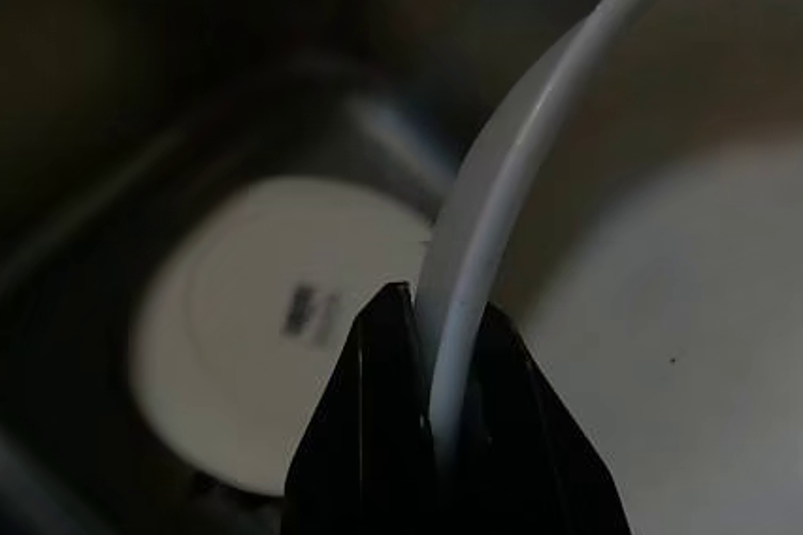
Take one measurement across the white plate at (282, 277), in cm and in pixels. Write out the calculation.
True span ≈ 15.8 cm
Opposite edges: (177, 452), (341, 181)
Span in the image = √((341 - 177)² + (452 - 181)²) = 317 px
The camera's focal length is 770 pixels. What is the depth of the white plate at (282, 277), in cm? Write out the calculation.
Depth = focal length × true span / span in the image = 770 × 15.8 / 317 = 38.4 cm
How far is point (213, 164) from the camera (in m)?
0.42
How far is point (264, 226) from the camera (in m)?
0.38
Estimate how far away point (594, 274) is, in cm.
12.8
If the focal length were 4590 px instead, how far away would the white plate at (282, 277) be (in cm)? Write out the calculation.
Depth = focal length × true span / span in the image = 4590 × 15.8 / 317 = 228.8 cm
